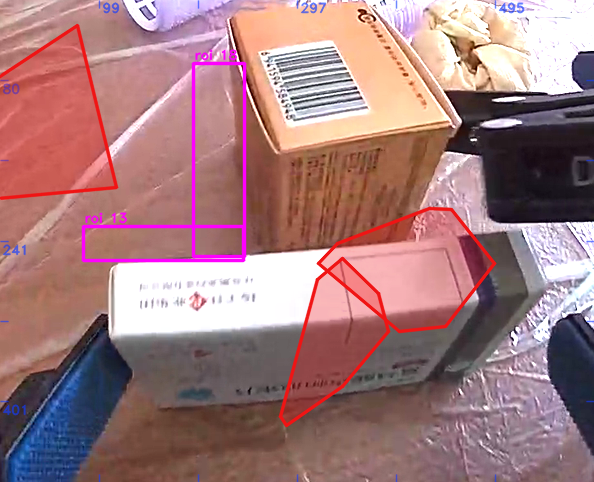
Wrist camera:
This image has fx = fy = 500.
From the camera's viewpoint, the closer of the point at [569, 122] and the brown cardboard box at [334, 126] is the point at [569, 122].
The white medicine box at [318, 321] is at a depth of 9 cm.
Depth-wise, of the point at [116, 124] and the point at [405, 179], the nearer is the point at [405, 179].
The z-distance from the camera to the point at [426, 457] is 13 cm.
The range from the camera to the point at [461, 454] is 13 cm.
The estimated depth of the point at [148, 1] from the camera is 20 cm.
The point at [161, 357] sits 10 cm from the camera.
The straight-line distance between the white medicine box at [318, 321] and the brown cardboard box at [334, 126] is 4 cm.
